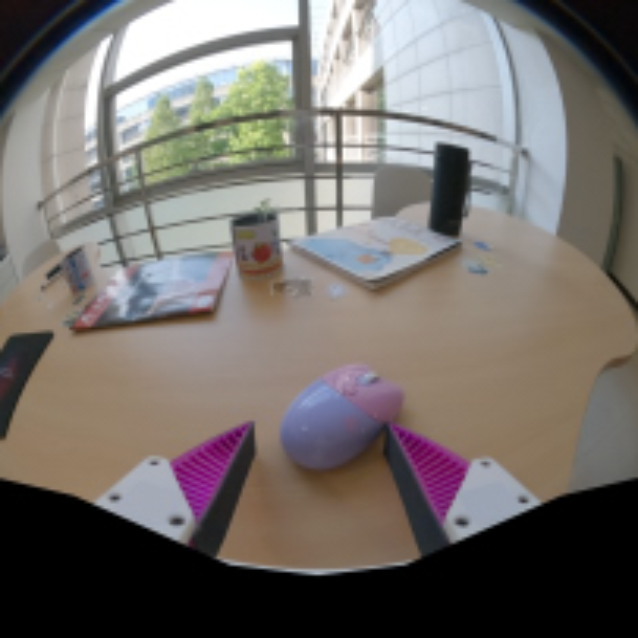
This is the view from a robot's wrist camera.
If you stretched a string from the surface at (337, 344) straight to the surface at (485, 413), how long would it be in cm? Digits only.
16.4
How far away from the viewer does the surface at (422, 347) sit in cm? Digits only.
27.5
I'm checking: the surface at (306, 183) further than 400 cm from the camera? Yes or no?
No
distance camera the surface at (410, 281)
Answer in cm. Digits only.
38.8
